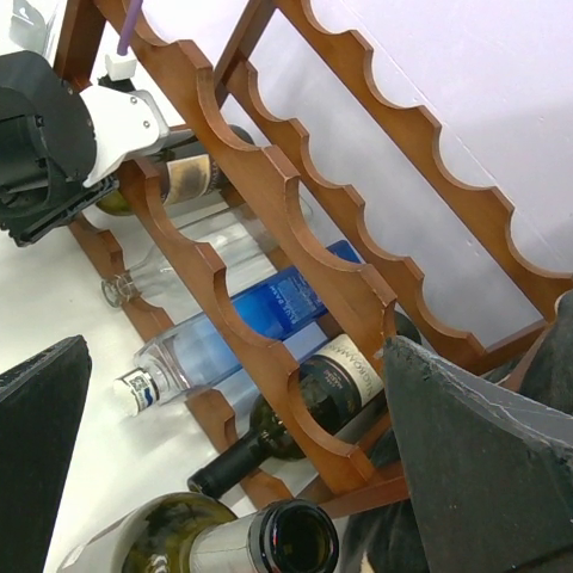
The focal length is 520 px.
Which side of the image is free of the wine bottle at x=188, y=358, right or left? Answer: Right.
Sweeping left in the camera image, does the gripper travel toward or away from the wine bottle at x=188, y=358? Answer: Toward.
